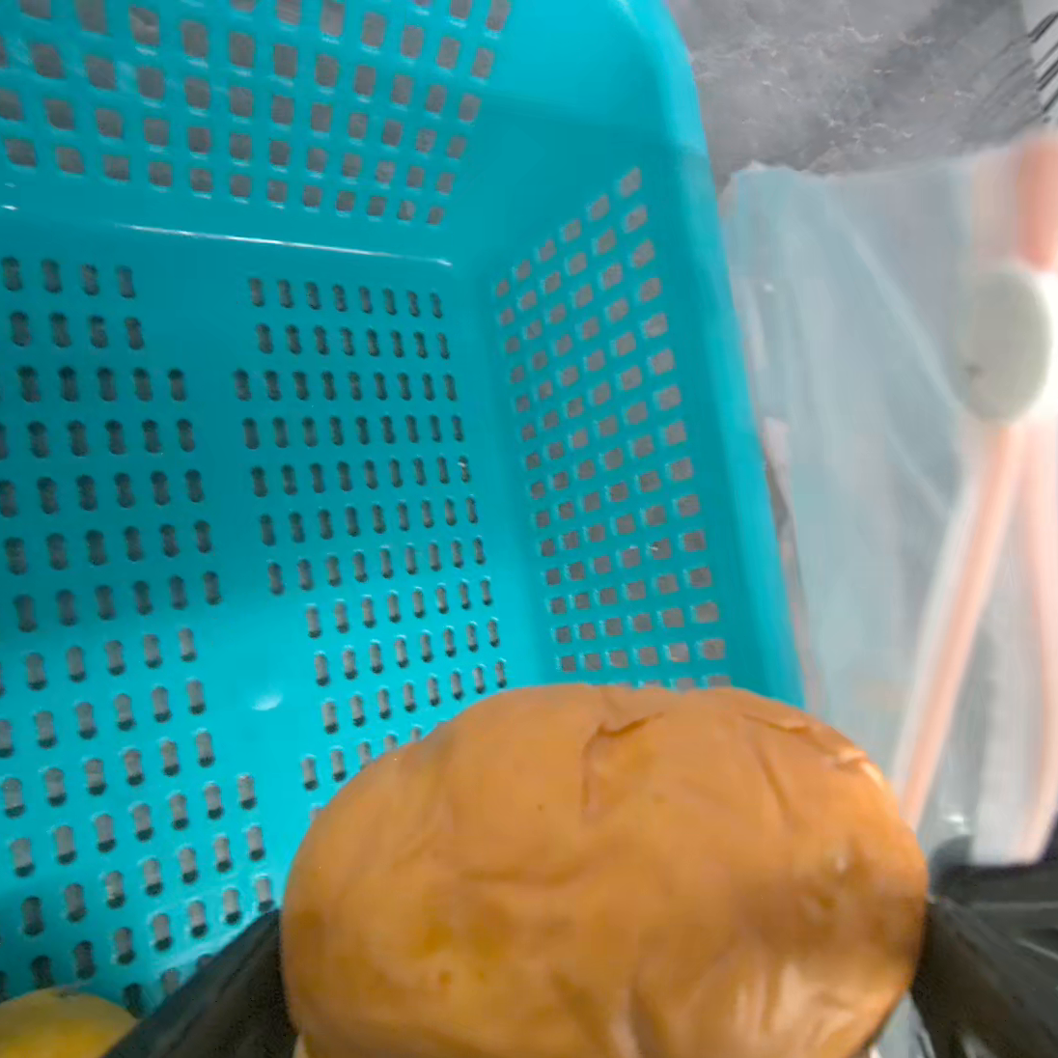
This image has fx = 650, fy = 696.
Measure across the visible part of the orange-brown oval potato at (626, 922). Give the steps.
True size: about 8.0 cm
Opposite edges: (283, 922), (921, 922)
Size in the image = 921 - 283 = 638 px
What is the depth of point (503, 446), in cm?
25.7
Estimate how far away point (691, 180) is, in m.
0.189
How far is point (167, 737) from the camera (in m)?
0.194
